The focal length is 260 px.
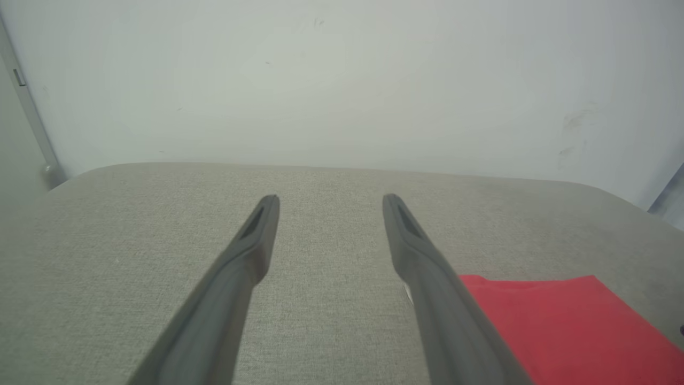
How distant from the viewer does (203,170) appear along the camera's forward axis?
0.444 m

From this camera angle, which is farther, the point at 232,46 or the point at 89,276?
the point at 232,46

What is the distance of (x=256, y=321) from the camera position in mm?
212

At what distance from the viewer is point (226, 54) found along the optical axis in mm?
562

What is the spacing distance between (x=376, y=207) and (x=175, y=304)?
25.7cm

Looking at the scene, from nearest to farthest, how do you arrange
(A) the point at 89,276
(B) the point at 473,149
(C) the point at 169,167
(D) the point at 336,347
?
(D) the point at 336,347 → (A) the point at 89,276 → (C) the point at 169,167 → (B) the point at 473,149

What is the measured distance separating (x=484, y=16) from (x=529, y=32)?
12.5cm

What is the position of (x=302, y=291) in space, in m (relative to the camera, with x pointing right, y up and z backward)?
(-0.036, -0.099, -0.241)

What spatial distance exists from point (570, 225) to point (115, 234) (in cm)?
61.0

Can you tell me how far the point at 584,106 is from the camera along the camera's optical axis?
0.695m

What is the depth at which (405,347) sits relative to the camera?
0.684 ft

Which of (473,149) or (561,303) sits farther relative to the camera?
(473,149)

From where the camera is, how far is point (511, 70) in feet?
2.079

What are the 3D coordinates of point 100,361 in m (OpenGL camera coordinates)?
(-0.172, -0.127, -0.175)

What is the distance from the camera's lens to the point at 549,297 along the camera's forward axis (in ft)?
0.837

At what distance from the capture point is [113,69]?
1.809 ft

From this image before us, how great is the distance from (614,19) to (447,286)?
931 millimetres

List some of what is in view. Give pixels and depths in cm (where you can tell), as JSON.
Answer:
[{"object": "pale wall", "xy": [342, 80], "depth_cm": 60.8}, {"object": "garment", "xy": [561, 331]}]
